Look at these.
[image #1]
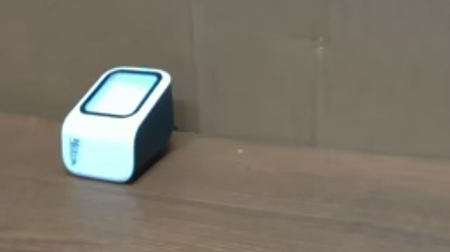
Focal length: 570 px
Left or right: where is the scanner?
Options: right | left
left
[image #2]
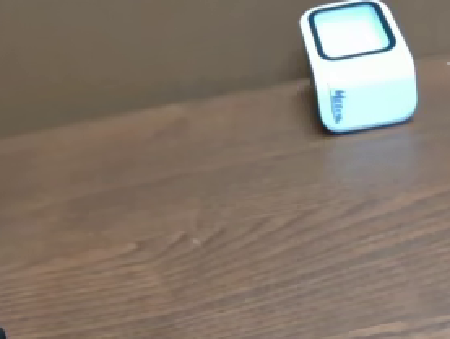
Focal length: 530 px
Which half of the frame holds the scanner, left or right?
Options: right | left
right
